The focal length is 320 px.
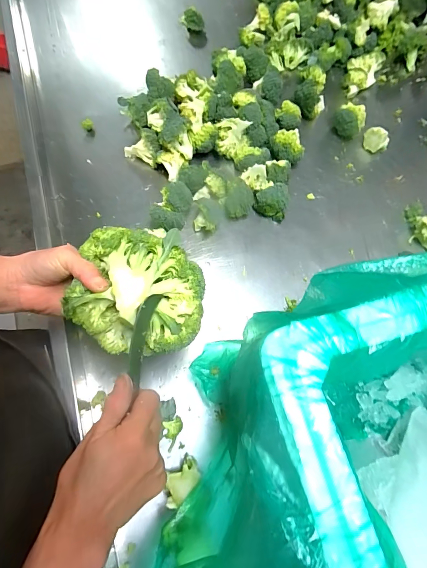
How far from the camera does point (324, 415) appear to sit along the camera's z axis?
0.618ft

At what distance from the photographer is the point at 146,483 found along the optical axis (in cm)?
27.6

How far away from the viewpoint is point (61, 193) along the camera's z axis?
0.55 meters

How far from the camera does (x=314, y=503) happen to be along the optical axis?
0.588 feet

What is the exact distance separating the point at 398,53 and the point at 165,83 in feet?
1.65

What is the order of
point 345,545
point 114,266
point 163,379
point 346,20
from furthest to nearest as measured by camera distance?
point 346,20, point 163,379, point 114,266, point 345,545

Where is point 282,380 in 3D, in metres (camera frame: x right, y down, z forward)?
(0.043, 0.059, 0.200)

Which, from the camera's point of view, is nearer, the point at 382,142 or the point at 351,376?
the point at 351,376

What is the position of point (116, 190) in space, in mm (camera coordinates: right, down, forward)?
(-164, -158, 547)

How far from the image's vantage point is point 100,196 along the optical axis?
545mm

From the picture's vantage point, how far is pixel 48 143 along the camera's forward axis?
1.964 feet

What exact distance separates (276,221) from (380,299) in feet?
1.10

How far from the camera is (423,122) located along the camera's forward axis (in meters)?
0.61

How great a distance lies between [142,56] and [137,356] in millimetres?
1446

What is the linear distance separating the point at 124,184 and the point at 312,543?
0.53 metres

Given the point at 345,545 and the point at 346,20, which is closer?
the point at 345,545

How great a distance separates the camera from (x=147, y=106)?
1.824ft

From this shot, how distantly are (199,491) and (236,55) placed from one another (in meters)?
0.71

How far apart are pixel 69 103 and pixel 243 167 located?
14.13 inches

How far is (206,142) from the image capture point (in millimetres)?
542

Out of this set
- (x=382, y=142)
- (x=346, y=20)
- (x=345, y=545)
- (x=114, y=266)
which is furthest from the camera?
(x=346, y=20)

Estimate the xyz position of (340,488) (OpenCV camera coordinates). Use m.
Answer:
(0.070, 0.112, 0.177)

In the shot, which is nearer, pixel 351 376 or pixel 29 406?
pixel 29 406
